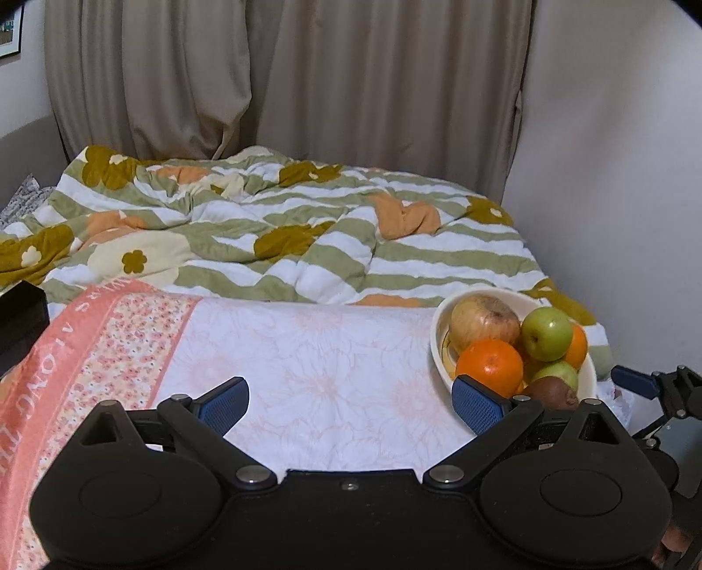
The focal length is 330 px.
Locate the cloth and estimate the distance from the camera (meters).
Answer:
(316, 368), 0.304 meters

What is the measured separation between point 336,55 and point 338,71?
72 millimetres

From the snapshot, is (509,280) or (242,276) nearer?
(242,276)

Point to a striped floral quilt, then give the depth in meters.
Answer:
[307,236], 0.743 meters

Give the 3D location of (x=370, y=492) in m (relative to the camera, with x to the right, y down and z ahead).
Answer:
(0.004, 0.037, 0.057)

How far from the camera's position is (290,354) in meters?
0.31

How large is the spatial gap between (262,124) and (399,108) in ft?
1.87

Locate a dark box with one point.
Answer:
(20, 320)

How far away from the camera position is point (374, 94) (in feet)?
3.65

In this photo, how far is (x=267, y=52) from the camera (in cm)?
95.4

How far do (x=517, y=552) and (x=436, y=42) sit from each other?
141.7 cm

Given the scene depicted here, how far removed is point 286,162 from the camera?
45.05 inches

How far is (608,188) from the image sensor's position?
25.68 inches

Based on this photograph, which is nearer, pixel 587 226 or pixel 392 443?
pixel 392 443

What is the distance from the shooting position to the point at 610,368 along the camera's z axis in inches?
18.98

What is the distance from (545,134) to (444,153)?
1.644 ft

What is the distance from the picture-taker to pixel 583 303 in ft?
2.62

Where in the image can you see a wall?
(614,175)

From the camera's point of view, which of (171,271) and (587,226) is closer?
(171,271)

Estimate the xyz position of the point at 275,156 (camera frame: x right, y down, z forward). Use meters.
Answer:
(-0.286, -0.572, 1.141)

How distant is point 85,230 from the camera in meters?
0.69
